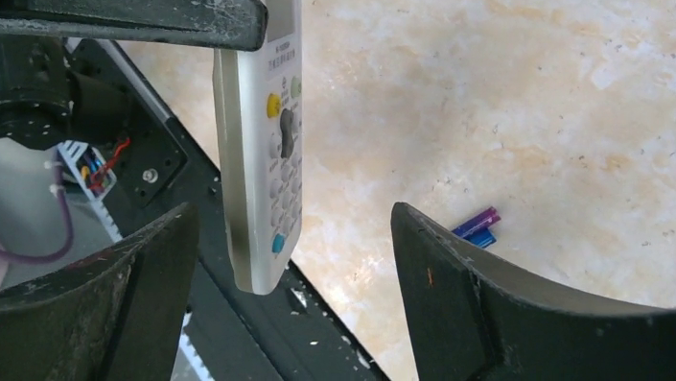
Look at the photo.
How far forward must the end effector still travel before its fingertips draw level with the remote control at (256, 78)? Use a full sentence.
The forward distance from the fingertips along the tool axis to the remote control at (256, 78) is 1.4 cm.
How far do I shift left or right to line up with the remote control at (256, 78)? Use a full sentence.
The left/right displacement of the remote control at (256, 78) relative to the tool tip is 1.0 cm left.
